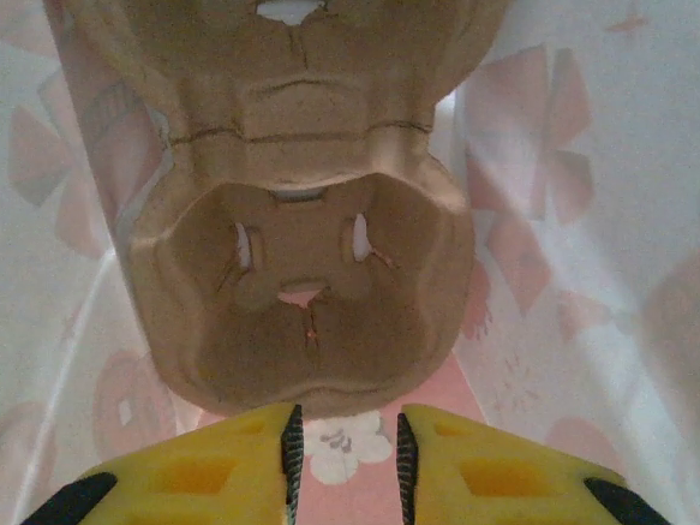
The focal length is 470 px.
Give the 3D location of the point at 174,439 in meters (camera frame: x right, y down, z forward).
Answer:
(-0.028, 0.028, 0.073)

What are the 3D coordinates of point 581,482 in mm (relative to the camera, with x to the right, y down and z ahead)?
(30, 29, 62)

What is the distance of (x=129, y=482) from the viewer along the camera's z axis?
61 millimetres

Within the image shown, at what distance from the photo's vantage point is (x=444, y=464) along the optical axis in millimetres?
67

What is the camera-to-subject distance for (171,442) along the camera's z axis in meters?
0.07

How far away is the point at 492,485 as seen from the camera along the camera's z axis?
7.0cm

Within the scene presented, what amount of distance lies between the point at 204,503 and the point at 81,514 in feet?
0.05

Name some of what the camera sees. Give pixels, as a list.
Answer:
- pulp carrier (300, 279)

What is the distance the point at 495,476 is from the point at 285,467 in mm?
32

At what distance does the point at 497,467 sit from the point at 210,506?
0.134 ft

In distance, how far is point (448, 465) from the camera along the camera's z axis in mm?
66

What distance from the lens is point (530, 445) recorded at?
0.07m

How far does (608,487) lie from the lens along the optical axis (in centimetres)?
6.1

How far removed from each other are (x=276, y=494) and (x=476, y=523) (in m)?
0.03

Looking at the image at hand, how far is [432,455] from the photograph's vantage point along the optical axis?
0.225ft
